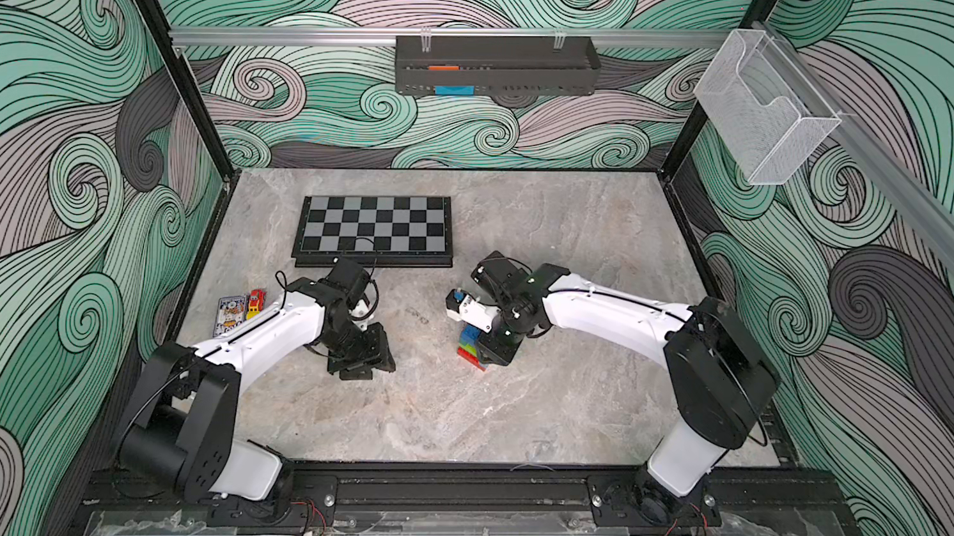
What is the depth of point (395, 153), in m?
1.242
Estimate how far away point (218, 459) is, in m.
0.455
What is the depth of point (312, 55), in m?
1.034
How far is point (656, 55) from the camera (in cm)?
102.7
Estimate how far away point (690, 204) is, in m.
1.185
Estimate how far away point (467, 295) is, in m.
0.806
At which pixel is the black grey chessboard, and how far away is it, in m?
(392, 231), 1.062 m
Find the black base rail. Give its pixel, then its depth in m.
(777, 489), 0.777 m
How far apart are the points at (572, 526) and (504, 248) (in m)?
0.547
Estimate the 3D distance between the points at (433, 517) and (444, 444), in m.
0.110
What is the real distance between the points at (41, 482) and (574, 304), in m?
0.801
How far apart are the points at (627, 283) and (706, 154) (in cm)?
39.0
